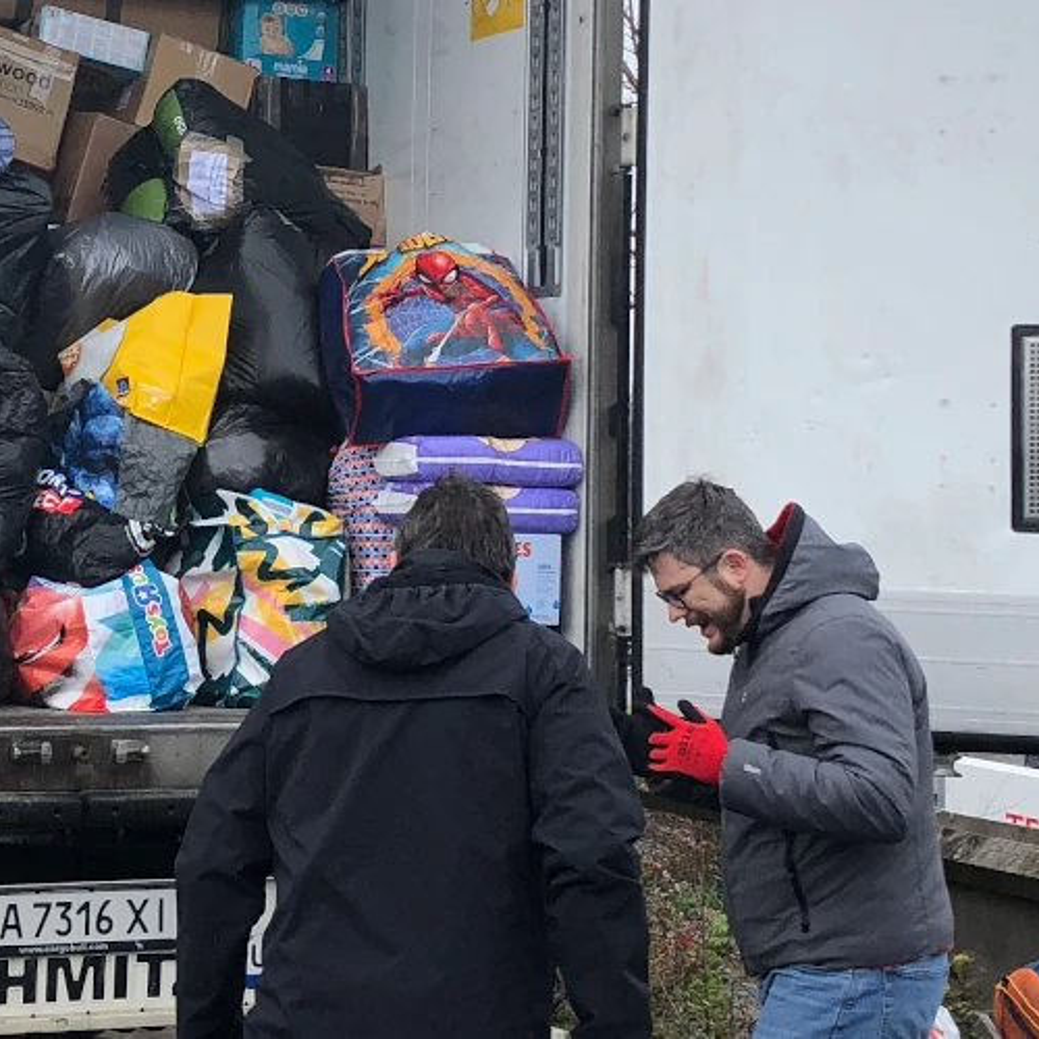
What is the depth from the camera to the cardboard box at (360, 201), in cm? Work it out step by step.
Edge pixels: (327, 167), (383, 247)
Actual size parallel to the image plane ~ 24.0 cm
Apparent size = sqrt((383 - 327)**2 + (247 - 167)**2) = 98 px
Focal length ~ 1990 px
Depth = focal length * actual size / apparent size = 1990 * 24.0 / 98 = 487.3 cm
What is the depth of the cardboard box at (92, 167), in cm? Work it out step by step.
Edge pixels: (105, 114), (63, 223)
Actual size parallel to the image plane ~ 29.5 cm
Apparent size = sqrt((105 - 63)**2 + (223 - 114)**2) = 117 px
Depth = focal length * actual size / apparent size = 1990 * 29.5 / 117 = 501.8 cm
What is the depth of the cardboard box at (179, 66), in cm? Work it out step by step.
Edge pixels: (134, 83), (256, 83)
Actual size parallel to the image plane ~ 31.0 cm
Apparent size = 256 - 134 = 122 px
Depth = focal length * actual size / apparent size = 1990 * 31.0 / 122 = 505.7 cm
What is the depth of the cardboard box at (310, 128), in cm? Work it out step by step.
Edge pixels: (250, 107), (367, 107)
Actual size parallel to the image plane ~ 29.7 cm
Apparent size = 367 - 250 = 117 px
Depth = focal length * actual size / apparent size = 1990 * 29.7 / 117 = 505.2 cm
